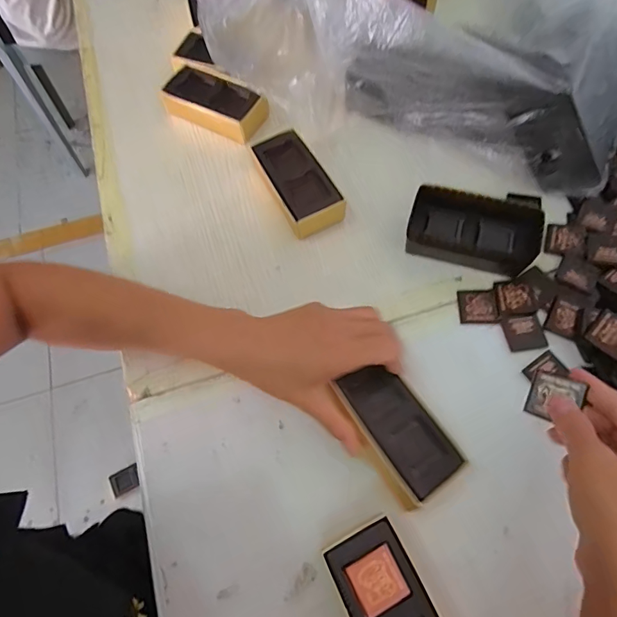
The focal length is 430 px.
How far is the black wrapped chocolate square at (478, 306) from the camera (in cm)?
39.7
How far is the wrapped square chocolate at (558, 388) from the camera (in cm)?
30.5
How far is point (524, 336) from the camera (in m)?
0.38
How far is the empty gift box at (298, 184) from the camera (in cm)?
44.6
